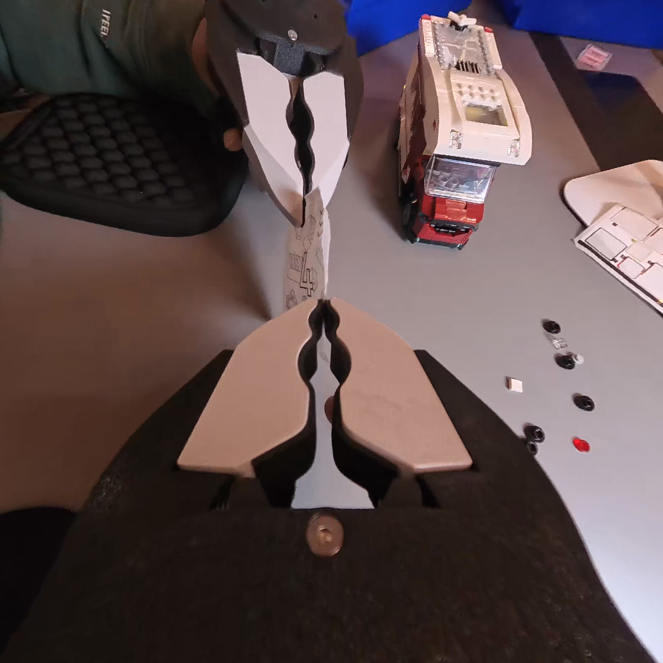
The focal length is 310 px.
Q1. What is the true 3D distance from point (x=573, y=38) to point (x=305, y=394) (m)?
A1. 0.685m

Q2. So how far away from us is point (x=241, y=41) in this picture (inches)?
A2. 6.2in

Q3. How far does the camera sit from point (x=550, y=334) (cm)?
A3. 24.4cm

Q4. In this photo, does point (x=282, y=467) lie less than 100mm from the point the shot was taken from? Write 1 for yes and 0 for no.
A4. 1

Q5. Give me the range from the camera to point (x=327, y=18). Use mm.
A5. 174mm

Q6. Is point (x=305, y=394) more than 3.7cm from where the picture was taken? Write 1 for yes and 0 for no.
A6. 1

